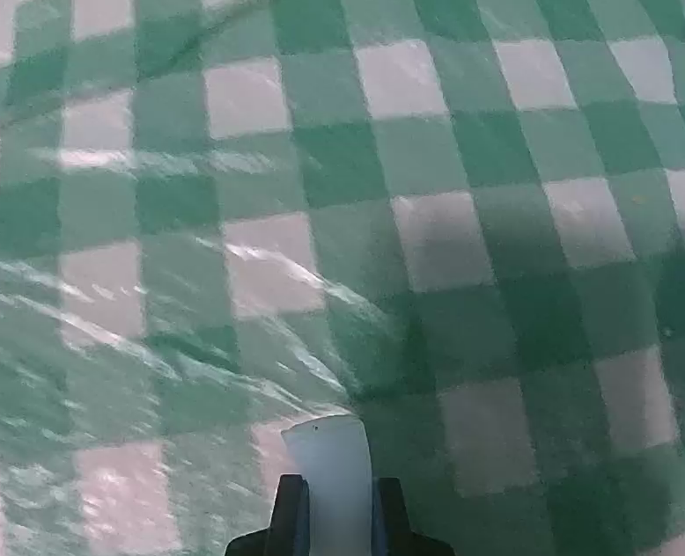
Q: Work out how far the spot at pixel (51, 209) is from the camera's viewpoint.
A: It's roughly 17.6 cm from the lens.
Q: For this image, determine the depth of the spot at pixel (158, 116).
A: I'd estimate 18.9 cm.
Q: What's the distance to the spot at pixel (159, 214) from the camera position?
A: Around 17.8 cm.
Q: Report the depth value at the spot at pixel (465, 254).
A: Depth: 17.6 cm.
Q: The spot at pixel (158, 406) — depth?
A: That's 15.6 cm.
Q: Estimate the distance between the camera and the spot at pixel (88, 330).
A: The depth is 16.3 cm.
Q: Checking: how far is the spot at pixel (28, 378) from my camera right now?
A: About 15.6 cm.
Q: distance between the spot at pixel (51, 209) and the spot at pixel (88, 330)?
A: The distance is about 5.0 cm.
